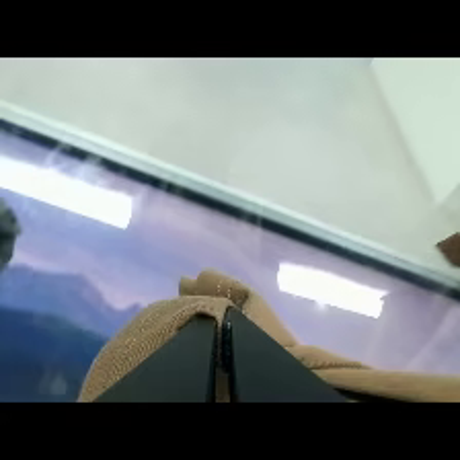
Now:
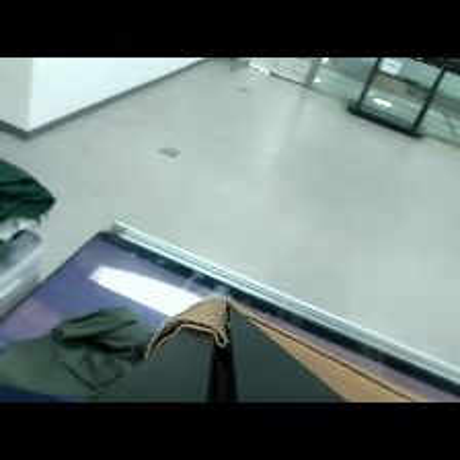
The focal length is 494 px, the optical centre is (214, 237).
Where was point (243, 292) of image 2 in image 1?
[118, 164]
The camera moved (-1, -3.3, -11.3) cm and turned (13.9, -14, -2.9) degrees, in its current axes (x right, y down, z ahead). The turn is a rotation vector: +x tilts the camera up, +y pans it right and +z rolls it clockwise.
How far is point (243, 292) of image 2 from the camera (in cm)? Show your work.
In image 1: (118, 164)
Lens distortion: small
Without the rotation = (118, 164) rotated by (-13.9, 14, 2.9) degrees = (241, 284)
Disparity in y = 284 - 292 = -8 px, too small to triangulate
Depth ≈ 123.7 cm
